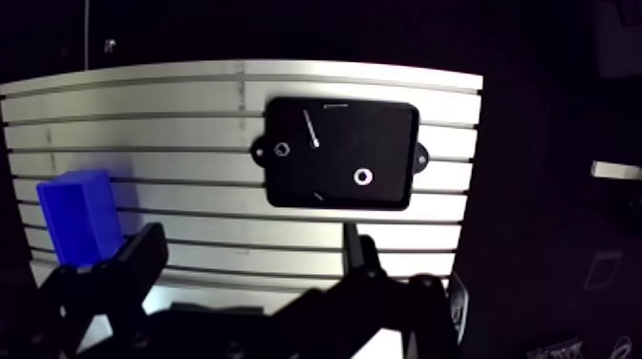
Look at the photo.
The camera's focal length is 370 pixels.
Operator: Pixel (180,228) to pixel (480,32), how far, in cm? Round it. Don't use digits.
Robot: One hundred thirty-six centimetres
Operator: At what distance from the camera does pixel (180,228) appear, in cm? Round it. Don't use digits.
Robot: Fifty-four centimetres
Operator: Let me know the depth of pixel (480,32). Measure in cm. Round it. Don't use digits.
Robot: One hundred twenty-nine centimetres
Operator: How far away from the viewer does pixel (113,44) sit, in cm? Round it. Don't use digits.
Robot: One hundred thirty-one centimetres
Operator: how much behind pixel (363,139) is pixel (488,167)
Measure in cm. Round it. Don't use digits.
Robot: One hundred two centimetres
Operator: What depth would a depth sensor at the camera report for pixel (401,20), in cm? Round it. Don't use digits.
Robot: One hundred twenty-nine centimetres
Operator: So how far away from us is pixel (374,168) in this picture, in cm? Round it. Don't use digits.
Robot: Fifty centimetres
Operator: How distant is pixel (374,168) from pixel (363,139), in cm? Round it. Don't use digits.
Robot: Four centimetres
